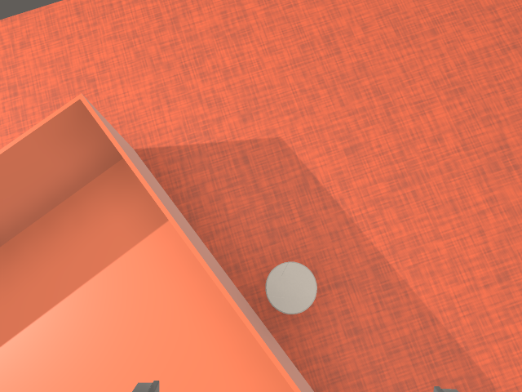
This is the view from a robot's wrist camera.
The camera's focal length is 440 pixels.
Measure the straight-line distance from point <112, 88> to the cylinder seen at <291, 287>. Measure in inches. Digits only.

8.2

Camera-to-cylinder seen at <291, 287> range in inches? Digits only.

10.6

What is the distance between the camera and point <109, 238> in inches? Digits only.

12.3

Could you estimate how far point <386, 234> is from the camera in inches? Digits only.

12.0

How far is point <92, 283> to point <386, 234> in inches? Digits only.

8.0

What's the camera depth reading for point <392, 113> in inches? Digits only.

12.9

